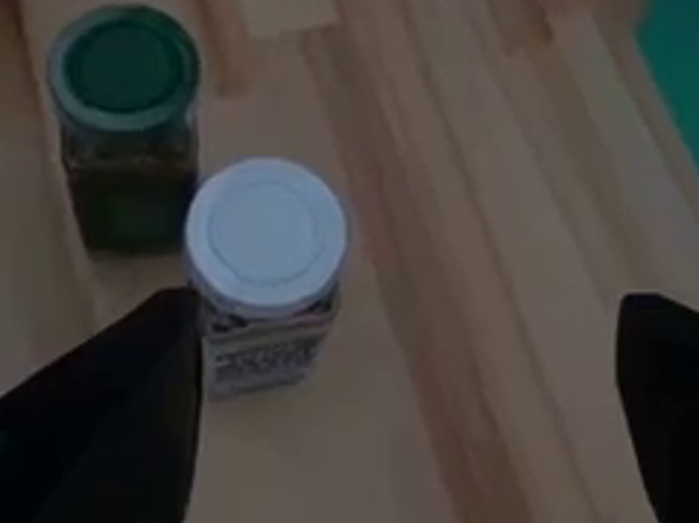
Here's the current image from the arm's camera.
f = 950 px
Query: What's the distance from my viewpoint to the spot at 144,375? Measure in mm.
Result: 85 millimetres
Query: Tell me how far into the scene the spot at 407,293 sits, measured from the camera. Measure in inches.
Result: 15.0 inches
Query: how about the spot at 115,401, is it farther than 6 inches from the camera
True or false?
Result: false
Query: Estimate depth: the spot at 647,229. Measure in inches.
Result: 16.1 inches
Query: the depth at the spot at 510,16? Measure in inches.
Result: 17.2 inches
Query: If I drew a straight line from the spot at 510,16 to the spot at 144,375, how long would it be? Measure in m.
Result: 0.386 metres
